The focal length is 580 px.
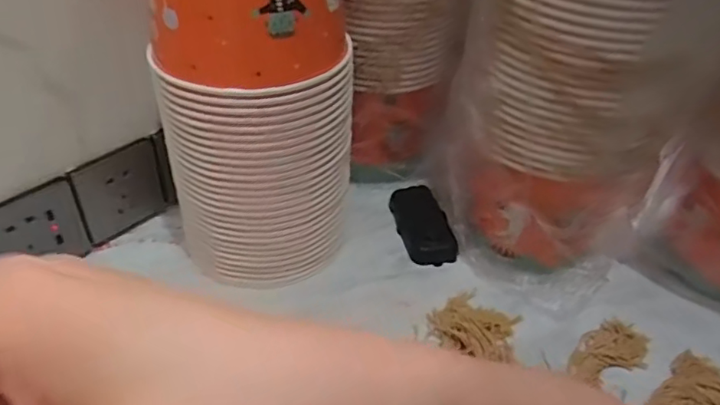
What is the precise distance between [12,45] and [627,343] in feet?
1.882

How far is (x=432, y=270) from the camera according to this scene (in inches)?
23.14

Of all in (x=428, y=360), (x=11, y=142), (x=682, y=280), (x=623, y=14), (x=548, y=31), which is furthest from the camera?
(x=682, y=280)

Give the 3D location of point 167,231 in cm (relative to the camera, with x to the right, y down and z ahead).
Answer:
(-20.0, 3.0, 60.6)

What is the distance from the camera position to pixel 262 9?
39.7 centimetres

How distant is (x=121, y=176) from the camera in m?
0.561

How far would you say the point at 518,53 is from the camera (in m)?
0.450

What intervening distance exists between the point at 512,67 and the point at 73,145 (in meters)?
0.385

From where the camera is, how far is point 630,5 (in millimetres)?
376

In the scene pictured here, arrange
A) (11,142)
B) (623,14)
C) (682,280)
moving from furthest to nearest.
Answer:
(682,280), (11,142), (623,14)

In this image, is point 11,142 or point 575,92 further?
point 11,142

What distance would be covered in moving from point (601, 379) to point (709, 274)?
0.167 m

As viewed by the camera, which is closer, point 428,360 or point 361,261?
point 428,360

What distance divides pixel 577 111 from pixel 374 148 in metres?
0.246

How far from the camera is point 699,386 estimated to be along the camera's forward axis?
0.484m

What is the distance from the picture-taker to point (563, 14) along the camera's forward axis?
418mm

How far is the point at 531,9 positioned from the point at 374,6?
0.580ft

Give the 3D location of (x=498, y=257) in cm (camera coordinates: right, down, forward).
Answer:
(13.8, 5.5, 58.0)

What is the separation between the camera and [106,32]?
0.499 meters

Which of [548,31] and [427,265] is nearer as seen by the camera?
[548,31]

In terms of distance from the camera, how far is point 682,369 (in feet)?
1.644

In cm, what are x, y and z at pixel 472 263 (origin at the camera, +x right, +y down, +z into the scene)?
(11.4, 6.2, 58.8)

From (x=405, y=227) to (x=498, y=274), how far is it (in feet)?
0.362
